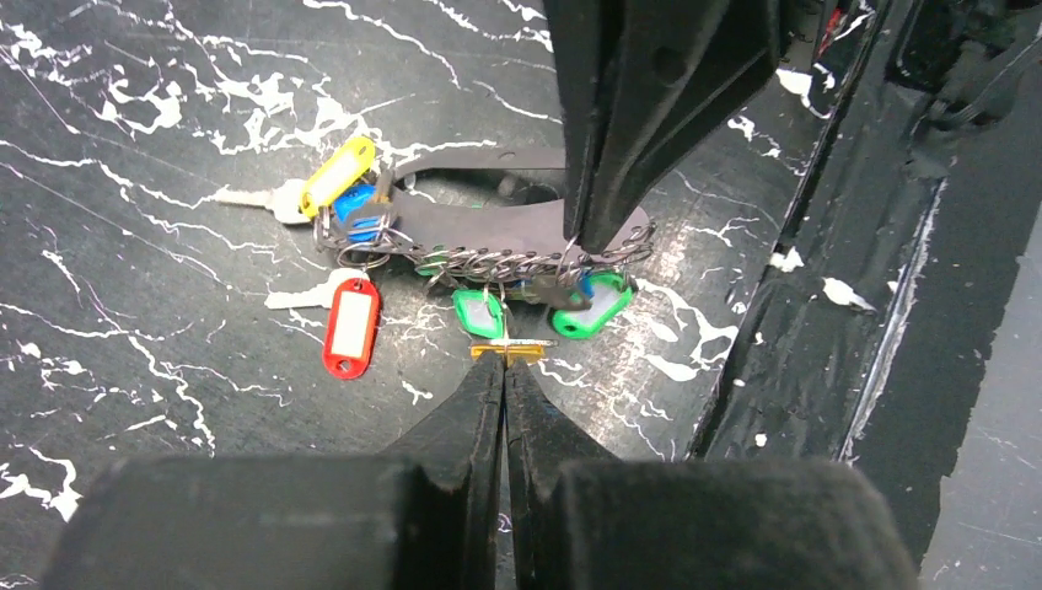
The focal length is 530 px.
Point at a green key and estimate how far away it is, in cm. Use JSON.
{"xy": [576, 325], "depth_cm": 25.5}
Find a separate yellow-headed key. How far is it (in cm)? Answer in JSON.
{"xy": [349, 165], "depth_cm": 25.3}
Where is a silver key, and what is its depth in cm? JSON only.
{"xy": [280, 199], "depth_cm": 26.9}
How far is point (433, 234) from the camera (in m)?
0.223
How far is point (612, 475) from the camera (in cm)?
3.3
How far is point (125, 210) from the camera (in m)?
0.264
